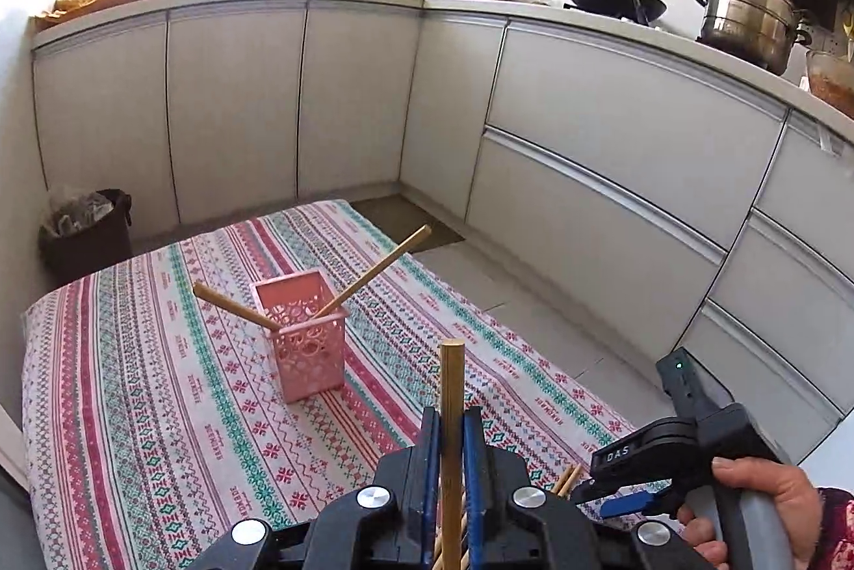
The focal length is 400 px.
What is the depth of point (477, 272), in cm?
118.0
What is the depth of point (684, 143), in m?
0.642
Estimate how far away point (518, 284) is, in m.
1.169
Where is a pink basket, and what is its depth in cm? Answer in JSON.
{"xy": [308, 349], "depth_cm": 33.8}
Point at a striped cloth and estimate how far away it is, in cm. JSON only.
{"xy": [160, 429], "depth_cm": 30.1}
